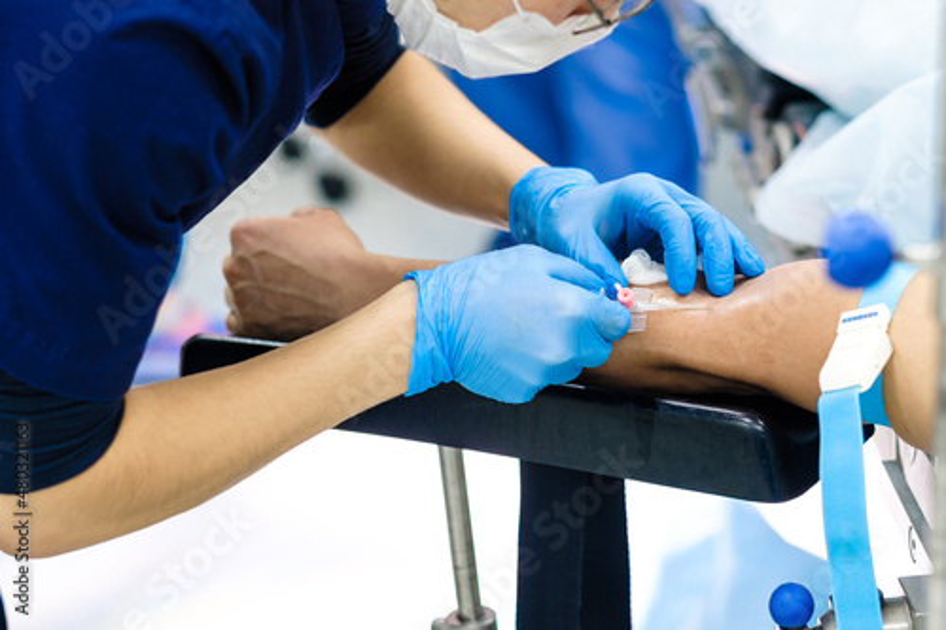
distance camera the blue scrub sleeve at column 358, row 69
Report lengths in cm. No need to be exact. 133
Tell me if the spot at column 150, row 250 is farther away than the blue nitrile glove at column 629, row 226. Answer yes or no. No
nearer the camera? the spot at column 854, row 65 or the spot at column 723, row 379 spot at column 723, row 379
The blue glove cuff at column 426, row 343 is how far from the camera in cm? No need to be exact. 105
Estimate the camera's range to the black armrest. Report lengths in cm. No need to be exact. 103
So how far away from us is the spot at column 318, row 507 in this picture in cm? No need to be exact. 176
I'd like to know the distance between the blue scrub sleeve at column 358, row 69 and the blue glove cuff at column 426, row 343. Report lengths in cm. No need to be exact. 37
